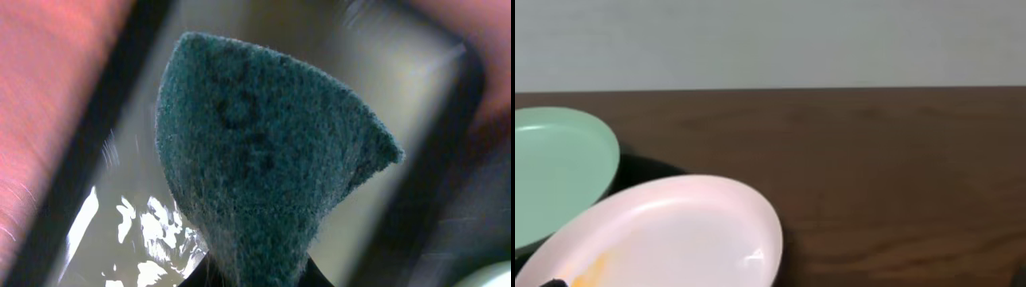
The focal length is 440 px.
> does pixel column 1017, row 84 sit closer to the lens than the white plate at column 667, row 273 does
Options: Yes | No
No
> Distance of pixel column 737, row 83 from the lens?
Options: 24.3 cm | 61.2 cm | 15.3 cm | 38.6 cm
61.2 cm
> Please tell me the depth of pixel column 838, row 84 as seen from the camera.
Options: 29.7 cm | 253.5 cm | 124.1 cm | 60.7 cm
60.7 cm
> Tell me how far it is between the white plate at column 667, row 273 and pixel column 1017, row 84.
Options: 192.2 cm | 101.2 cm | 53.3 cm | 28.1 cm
53.3 cm
